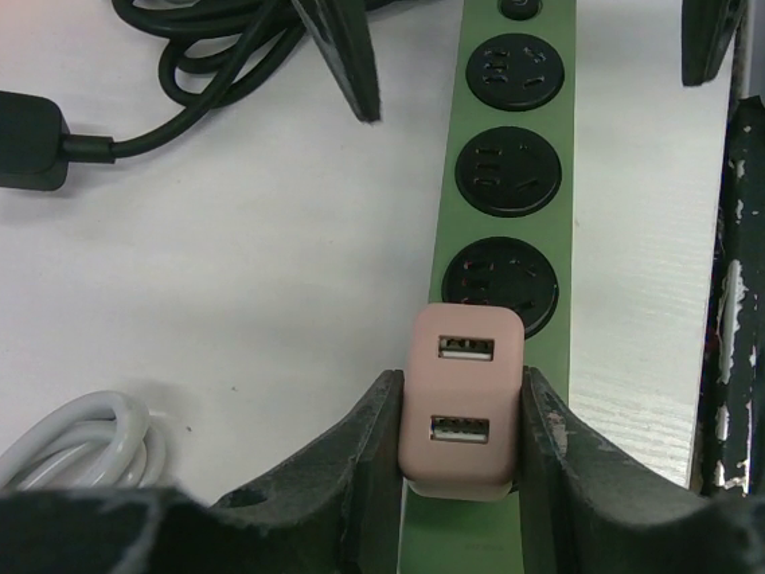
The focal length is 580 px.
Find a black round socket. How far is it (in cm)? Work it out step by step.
Position in the image: (498, 273)
Edges: (454, 258), (556, 303)
Apparent span = √((556 - 454)² + (303 - 258)²) = 111 px
True span ≈ 3.6 cm
Depth = focal length · true span / apparent span = 580 · 3.6 / 111 = 18.8 cm
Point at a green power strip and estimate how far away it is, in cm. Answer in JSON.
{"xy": [463, 565], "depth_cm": 15.5}
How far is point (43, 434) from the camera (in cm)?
18.1
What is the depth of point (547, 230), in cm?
19.3
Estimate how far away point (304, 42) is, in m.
0.27
